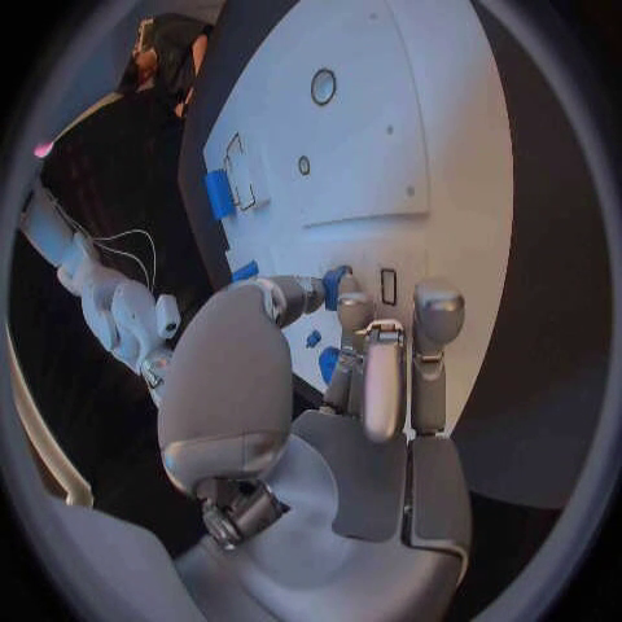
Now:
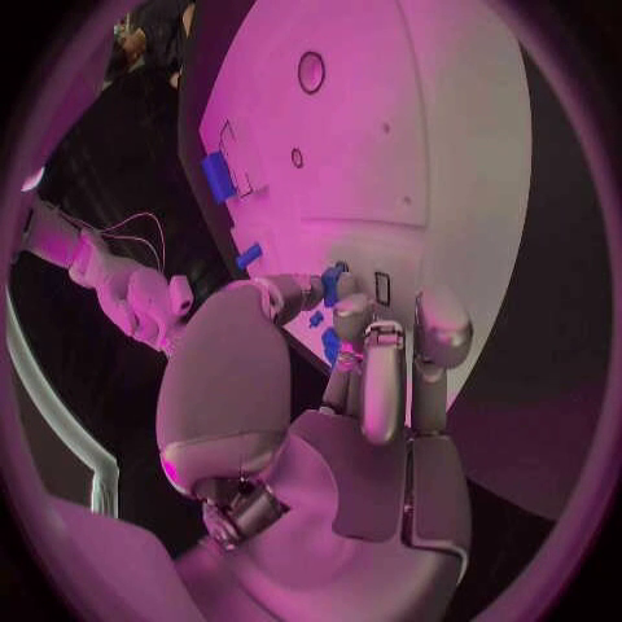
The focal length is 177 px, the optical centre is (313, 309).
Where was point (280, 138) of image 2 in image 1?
[288, 148]
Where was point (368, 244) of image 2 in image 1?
[372, 242]
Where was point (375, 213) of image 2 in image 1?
[379, 208]
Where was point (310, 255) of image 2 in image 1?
[310, 266]
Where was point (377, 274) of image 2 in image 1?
[383, 271]
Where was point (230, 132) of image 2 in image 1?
[238, 145]
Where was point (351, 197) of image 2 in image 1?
[356, 197]
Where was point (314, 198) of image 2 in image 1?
[318, 203]
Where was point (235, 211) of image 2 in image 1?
[231, 231]
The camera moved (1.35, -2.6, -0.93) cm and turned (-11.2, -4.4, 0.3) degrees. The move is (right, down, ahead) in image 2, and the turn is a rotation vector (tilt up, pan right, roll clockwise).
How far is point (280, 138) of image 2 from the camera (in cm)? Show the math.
In image 1: (288, 148)
Lens distortion: too large to triangulate
Depth by eye ≈ 12.0 cm
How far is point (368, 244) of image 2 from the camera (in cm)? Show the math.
In image 1: (372, 242)
Lens distortion: too large to triangulate
Depth by eye ≈ 12.1 cm
